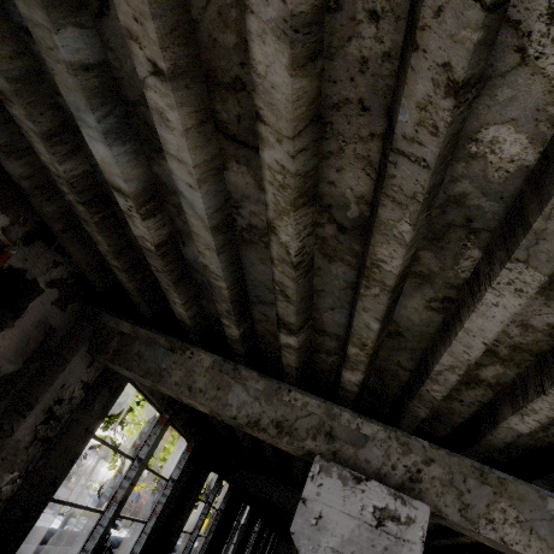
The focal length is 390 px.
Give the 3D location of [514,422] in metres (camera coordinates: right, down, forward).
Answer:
(1.49, 0.91, 2.50)

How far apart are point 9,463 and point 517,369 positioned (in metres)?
3.92

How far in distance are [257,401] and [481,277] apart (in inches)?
82.6

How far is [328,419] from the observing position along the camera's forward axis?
10.2 feet

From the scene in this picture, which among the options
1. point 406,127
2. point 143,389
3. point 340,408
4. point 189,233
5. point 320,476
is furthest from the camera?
point 143,389

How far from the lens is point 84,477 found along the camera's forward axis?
40566 millimetres

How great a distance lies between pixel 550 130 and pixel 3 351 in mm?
3771

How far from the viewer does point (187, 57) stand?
1515mm

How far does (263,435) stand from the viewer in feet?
10.6

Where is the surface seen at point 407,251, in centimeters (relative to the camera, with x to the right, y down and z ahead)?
(58, -12, 175)

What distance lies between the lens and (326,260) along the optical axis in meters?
2.27

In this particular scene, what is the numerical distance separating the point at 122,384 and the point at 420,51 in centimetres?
488

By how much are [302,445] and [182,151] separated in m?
2.41

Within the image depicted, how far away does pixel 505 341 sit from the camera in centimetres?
219

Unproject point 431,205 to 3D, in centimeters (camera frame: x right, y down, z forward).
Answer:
(64, -30, 164)

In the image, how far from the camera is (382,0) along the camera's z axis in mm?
1179

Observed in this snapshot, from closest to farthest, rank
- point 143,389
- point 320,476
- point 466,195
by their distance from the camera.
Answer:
point 466,195
point 320,476
point 143,389

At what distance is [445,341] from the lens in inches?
87.6

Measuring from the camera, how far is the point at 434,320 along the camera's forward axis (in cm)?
230

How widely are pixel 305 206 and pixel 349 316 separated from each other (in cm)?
101

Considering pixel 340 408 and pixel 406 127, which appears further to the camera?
pixel 340 408

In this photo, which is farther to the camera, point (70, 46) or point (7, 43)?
point (7, 43)

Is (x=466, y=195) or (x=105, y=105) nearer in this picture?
(x=466, y=195)
